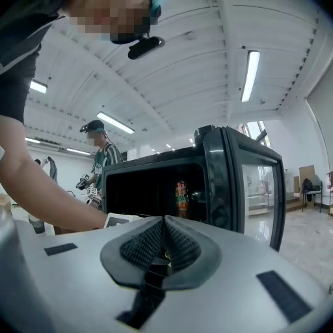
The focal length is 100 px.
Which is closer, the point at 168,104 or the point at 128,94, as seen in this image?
the point at 128,94

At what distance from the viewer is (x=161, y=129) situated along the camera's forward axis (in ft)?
11.601

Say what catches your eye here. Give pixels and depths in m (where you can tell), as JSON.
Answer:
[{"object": "person", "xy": [103, 156]}, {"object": "can", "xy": [180, 194], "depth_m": 0.380}, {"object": "fridge", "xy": [148, 189]}]

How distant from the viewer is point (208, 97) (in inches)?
82.30

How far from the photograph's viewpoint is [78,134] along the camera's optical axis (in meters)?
2.981

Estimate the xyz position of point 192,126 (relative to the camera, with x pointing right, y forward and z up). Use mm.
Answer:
(961, 3366, 1476)

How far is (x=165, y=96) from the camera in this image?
2052 mm

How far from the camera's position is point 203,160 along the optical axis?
182mm

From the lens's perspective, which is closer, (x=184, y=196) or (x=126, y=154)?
(x=184, y=196)

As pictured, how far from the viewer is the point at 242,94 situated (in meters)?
1.522

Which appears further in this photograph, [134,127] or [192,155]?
[134,127]

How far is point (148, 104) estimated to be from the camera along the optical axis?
7.334 feet

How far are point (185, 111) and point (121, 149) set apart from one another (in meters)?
3.376

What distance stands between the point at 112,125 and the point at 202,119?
306.8 centimetres

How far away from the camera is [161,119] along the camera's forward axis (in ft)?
9.422

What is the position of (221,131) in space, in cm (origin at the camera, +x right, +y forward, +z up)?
(8.2, 13.0, 5.2)

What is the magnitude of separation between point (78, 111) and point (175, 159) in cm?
337.3

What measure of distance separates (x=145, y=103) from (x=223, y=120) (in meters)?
2.529
